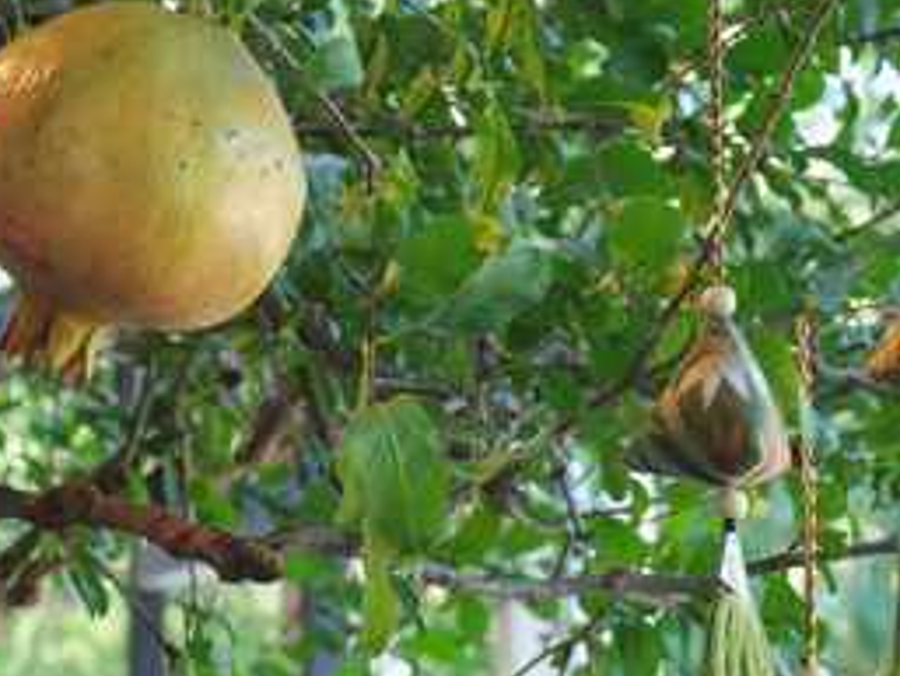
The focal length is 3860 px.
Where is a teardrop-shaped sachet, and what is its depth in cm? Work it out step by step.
Position in the image: (716, 411)
Endpoints: (709, 481), (723, 288)
Apparent size = √((723 − 709)² + (481 − 288)²) = 194 px
True size ≈ 5.2 cm
Distance from the camera = focal length × true size / apparent size = 3860 × 5.2 / 194 = 103.5 cm
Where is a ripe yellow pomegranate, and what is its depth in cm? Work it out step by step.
Position in the image: (124, 176)
Endpoints: (15, 352), (218, 26)
Apparent size = √((218 − 15)² + (352 − 26)²) = 384 px
True size ≈ 9.8 cm
Distance from the camera = focal length × true size / apparent size = 3860 × 9.8 / 384 = 98.5 cm
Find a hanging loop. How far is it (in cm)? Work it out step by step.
Position in the image: (807, 481)
Endpoints: (803, 313), (814, 663)
Apparent size = √((814 − 803)² + (663 − 313)²) = 350 px
True size ≈ 10.7 cm
Distance from the camera = focal length × true size / apparent size = 3860 × 10.7 / 350 = 118.0 cm
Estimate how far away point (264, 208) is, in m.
0.997
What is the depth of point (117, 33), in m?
0.995
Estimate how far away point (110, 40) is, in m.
0.994
